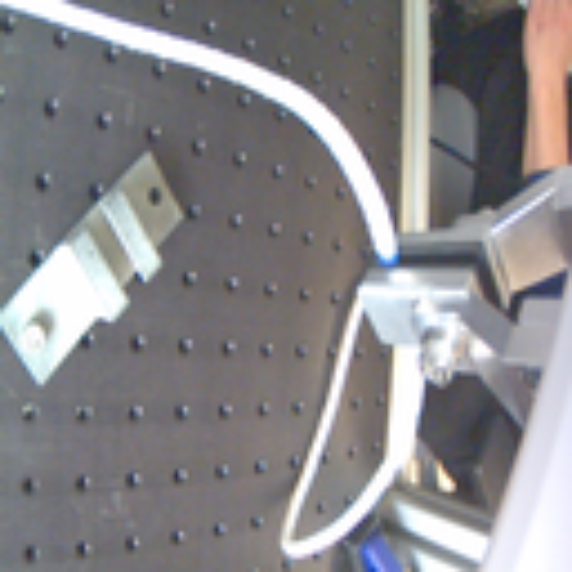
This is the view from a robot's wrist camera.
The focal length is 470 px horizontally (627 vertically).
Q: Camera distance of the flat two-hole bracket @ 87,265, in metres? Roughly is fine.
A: It's about 0.17m away.
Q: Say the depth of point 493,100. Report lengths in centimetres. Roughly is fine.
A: About 87cm.
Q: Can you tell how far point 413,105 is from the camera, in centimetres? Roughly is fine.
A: 34cm from the camera.
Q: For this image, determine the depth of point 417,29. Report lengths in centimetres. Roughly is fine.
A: Depth: 35cm.
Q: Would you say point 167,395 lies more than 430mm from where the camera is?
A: no
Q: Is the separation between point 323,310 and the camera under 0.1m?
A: no
